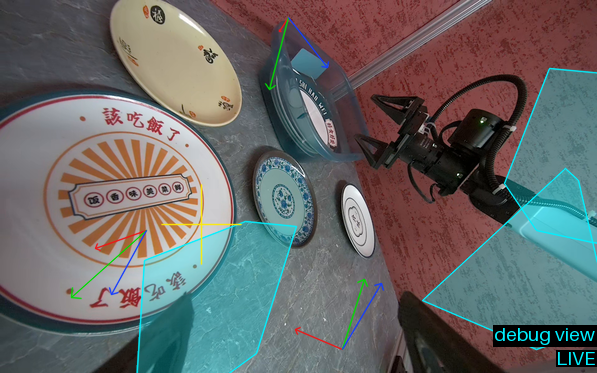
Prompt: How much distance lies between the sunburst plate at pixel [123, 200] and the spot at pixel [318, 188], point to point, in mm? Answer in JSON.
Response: {"value_mm": 341}

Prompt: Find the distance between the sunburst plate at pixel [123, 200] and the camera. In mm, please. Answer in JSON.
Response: {"value_mm": 176}

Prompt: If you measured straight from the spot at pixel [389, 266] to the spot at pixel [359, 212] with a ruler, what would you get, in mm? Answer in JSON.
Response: {"value_mm": 277}

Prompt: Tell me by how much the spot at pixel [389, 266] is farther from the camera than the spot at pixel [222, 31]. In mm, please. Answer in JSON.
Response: {"value_mm": 363}

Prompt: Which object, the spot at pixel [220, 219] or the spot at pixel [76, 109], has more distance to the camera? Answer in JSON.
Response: {"value": "spot at pixel [220, 219]"}

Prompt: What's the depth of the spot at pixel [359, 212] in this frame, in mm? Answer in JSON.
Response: {"value_mm": 583}

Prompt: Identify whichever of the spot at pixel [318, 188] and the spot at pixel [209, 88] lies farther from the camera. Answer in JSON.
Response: {"value": "spot at pixel [318, 188]"}

